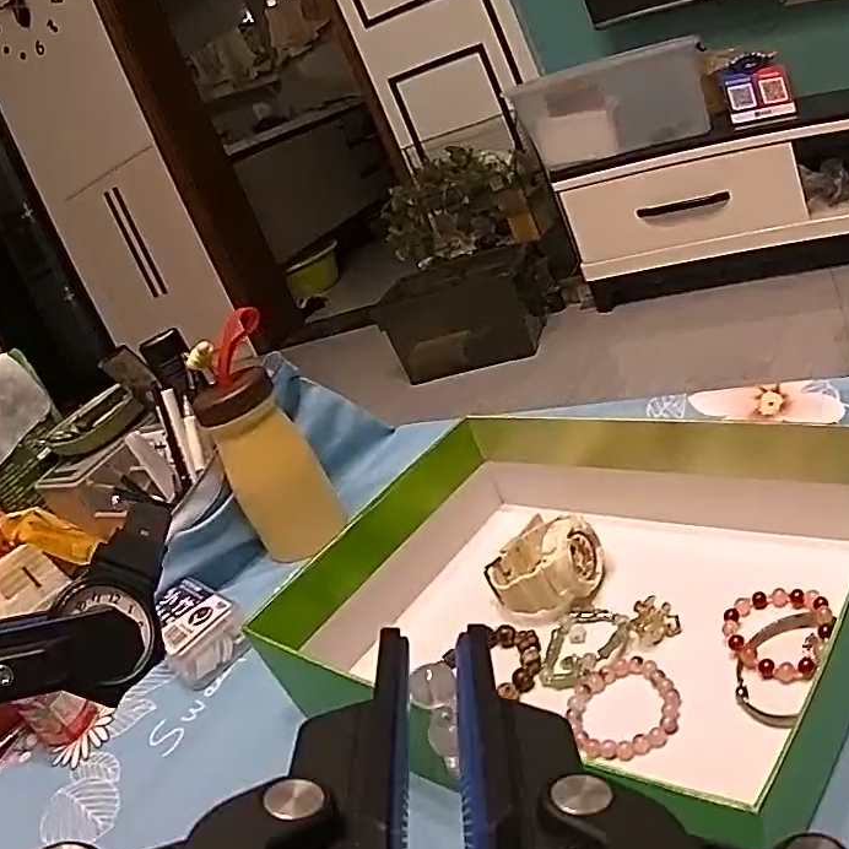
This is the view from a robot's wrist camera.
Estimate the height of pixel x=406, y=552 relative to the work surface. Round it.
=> Its height is 3 cm.
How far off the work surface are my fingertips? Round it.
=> I'd estimate 19 cm.
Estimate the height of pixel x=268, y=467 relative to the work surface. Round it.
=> It's 7 cm up.
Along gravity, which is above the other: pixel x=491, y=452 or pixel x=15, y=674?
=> It's pixel x=15, y=674.
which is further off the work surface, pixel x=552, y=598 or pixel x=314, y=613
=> Pixel x=314, y=613 is higher.
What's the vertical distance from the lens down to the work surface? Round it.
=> It's 28 cm up.
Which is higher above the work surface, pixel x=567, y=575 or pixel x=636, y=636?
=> Pixel x=567, y=575 is higher.
